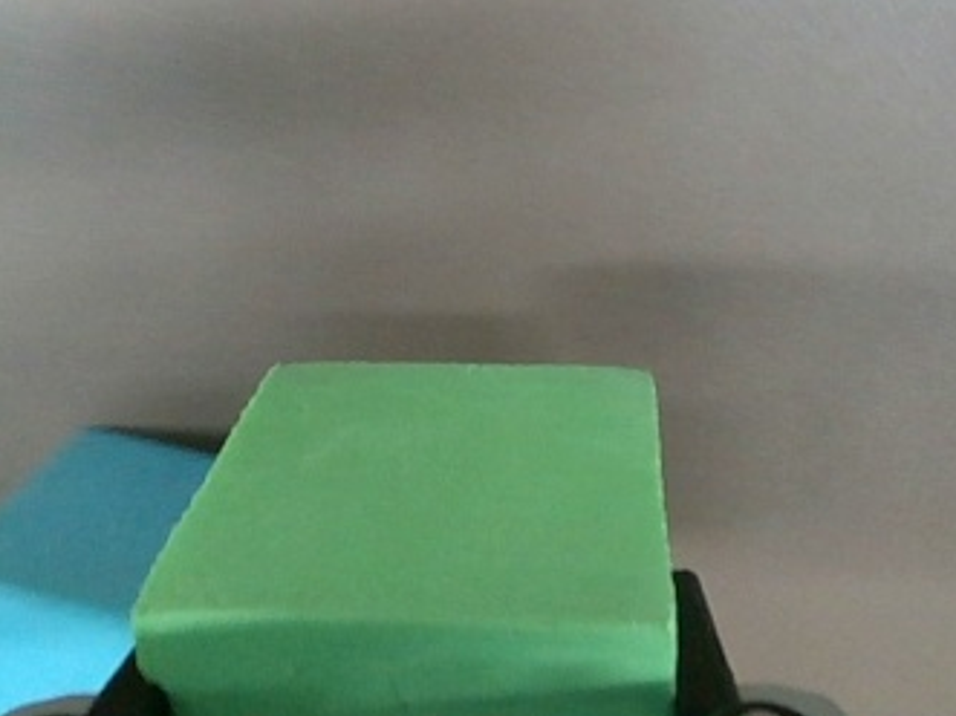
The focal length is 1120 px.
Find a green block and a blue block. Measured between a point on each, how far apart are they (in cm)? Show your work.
Green block: at (405, 636), depth ≈ 11.7 cm
Blue block: at (21, 625), depth ≈ 19.0 cm
Offset in the image plane ≈ 7.8 cm
Depth offset = 19.0 - 11.7 = 7.3 cm
Total distance = √(offset in the image plane² + depth offset²) = √(7.8² + 7.3²) = 10.7 cm
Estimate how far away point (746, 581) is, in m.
0.239
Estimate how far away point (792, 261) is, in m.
0.221
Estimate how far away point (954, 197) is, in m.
0.215
